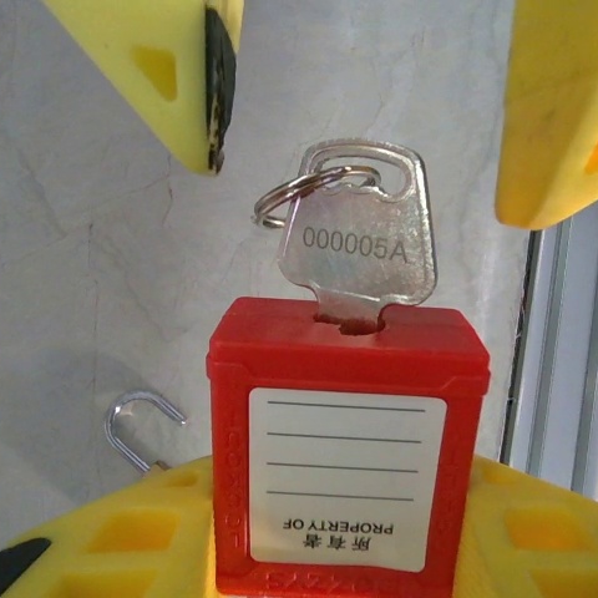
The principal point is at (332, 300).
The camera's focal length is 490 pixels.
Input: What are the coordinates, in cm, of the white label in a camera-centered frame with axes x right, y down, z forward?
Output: 0.2, 2.3, 6.9
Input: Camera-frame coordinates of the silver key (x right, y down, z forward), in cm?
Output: 0.4, -0.9, 7.7
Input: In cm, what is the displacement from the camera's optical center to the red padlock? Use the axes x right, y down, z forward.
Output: 0.2, 1.9, 6.7
